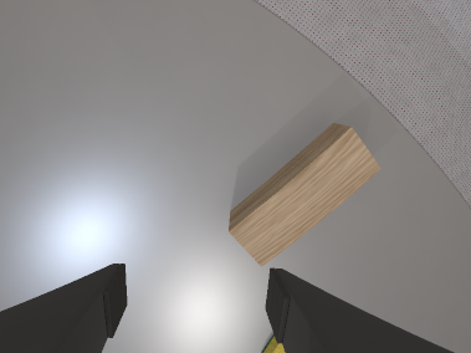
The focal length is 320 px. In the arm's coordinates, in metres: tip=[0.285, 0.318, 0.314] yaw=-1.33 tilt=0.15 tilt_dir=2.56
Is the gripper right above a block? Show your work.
Block: at (302, 193)
Where the gripper would land: (225, 165)
Error right in the image ~ 0.073 m
Error up in the image ~ -0.011 m
Image right, in the arm's axes = (cos(yaw), sin(yaw)) = (cos(-1.33), sin(-1.33)) = (0.238, -0.971)
Image up, in the arm's axes = (-sin(yaw), cos(yaw)) = (0.971, 0.238)
Move = error right * image right + error up * image up = 0.073 * (0.238, -0.971) + (-0.011) * (0.971, 0.238) = (0.007, -0.074) m
Goal = tip + move = (0.285, 0.318) + (0.007, -0.074) = (0.292, 0.244) m
Distance to move = sqrt(0.007**2 + (-0.074)**2) = 0.074 m
Lined up (within 0.02 m)? 0.074 >= 0.02, so no
